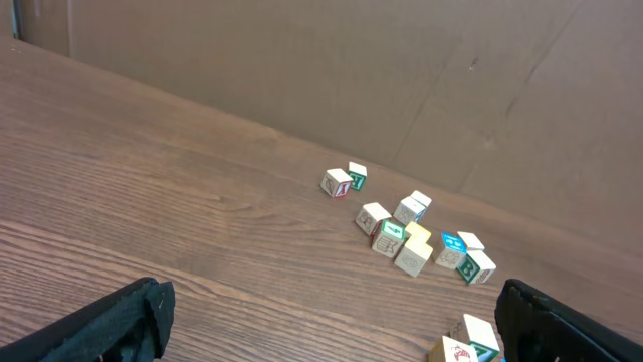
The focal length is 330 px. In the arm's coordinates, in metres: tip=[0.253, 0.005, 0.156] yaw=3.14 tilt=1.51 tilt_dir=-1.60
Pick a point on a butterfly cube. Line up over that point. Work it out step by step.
Butterfly cube: at (336, 181)
Going straight down, the gripper lands: below the image
Offset right in the image ≈ 0.071 m
Offset up in the image ≈ 0.341 m
Image right, in the arm's axes = (cos(yaw), sin(yaw)) = (cos(3.14), sin(3.14)) = (-1.000, 0.002)
Image up, in the arm's axes = (-sin(yaw), cos(yaw)) = (-0.002, -1.000)
Move = offset right × image right + offset up × image up = 0.071 × (-1.000, 0.002) + 0.341 × (-0.002, -1.000) = (-0.072, -0.341) m
Goal = tip + move = (0.253, 0.005) + (-0.072, -0.341) = (0.181, -0.336) m
Length of the move = √((-0.072)² + (-0.341)²) = 0.349 m
Already lined up (within 0.02 m)? 0.349 ≥ 0.02, so no
